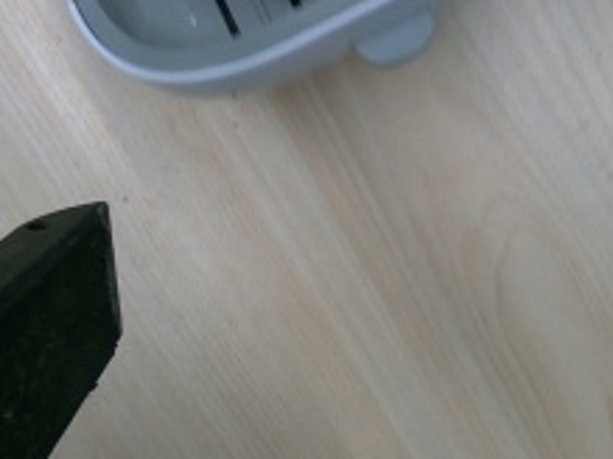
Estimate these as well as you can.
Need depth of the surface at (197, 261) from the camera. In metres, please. Approx. 0.203 metres
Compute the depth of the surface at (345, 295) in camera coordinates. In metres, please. Approx. 0.204 metres
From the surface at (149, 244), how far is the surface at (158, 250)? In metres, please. Approx. 0.003 metres
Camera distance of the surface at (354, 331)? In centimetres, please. Approx. 20.6 centimetres
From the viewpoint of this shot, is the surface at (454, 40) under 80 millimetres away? No
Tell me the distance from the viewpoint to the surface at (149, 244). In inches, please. Approx. 8.0 inches
